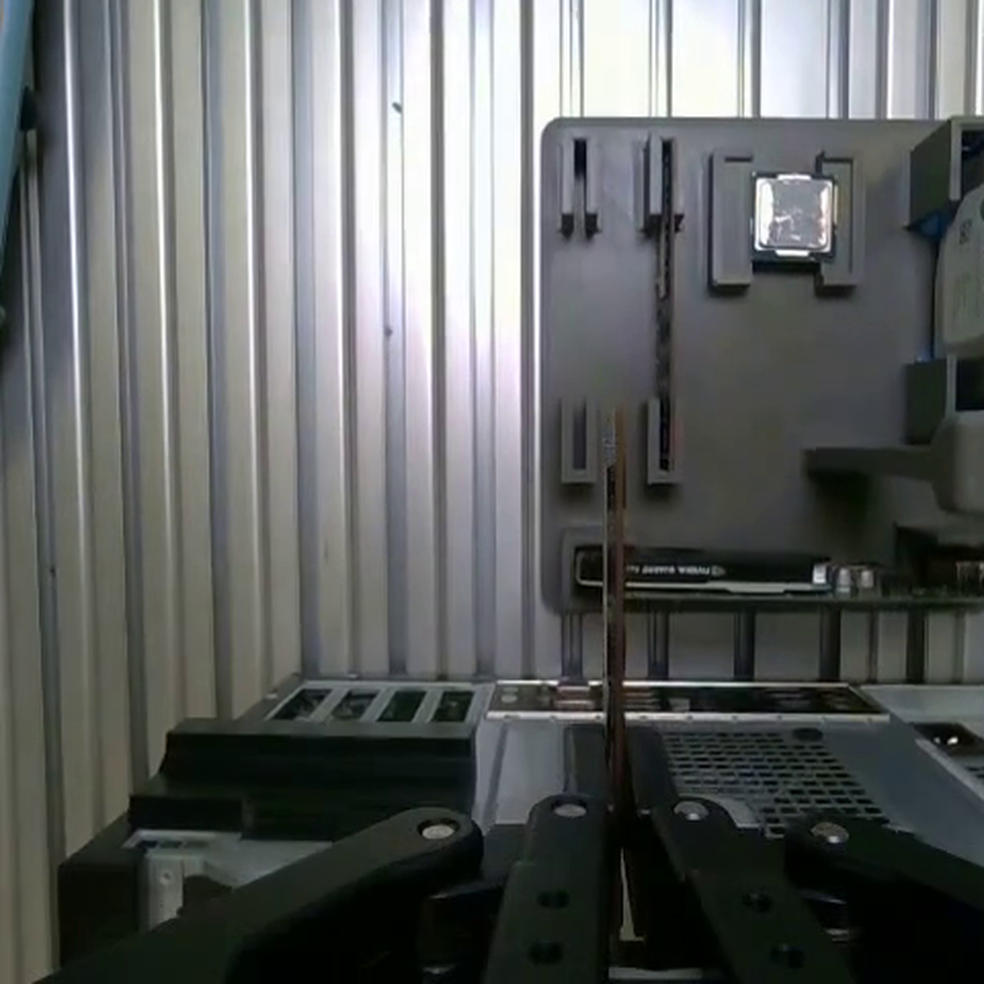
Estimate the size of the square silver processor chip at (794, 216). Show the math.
Real size ≈ 3.4 cm
Edges: (794, 175), (794, 257)
Size in pixels = 257 - 175 = 82 px
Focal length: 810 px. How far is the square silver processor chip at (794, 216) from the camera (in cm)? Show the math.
Depth = focal length · real size / size in pixels = 810 · 3.4 / 82 = 33.6 cm
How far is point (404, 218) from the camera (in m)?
0.356
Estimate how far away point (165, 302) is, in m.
0.357
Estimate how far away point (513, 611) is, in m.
0.365
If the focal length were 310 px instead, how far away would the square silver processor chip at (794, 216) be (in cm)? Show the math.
Depth = focal length · real size / size in pixels = 310 · 3.4 / 82 = 12.9 cm
